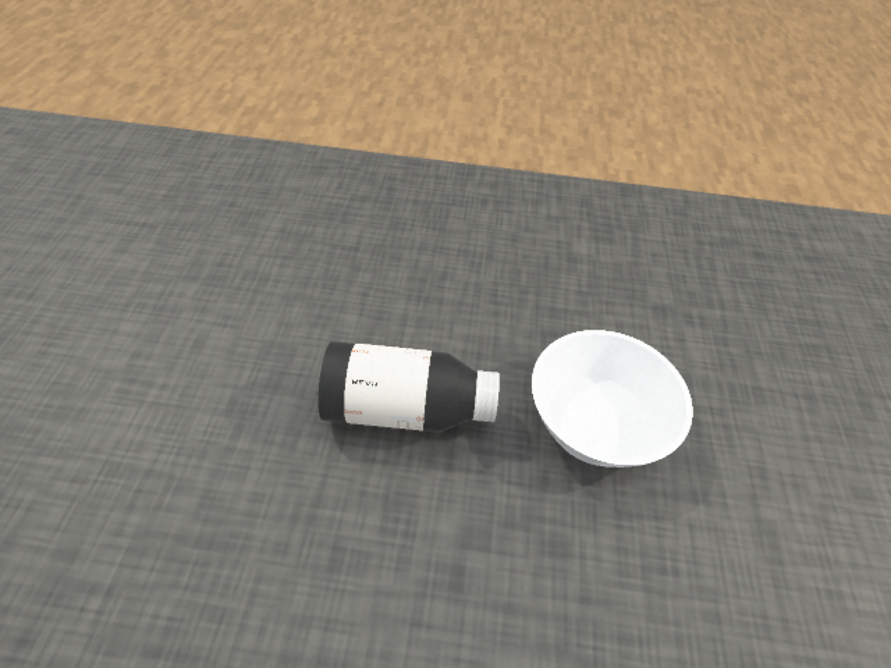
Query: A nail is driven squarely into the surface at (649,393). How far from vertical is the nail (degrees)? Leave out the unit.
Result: 63
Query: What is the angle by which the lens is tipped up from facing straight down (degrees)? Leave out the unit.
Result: 39
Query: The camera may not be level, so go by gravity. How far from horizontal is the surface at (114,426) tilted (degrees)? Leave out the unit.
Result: 0
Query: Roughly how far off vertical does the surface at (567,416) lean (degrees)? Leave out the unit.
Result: 90
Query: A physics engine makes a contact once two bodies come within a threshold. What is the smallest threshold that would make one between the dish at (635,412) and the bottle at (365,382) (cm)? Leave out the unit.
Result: 2.0
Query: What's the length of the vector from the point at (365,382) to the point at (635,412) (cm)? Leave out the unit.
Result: 17.6
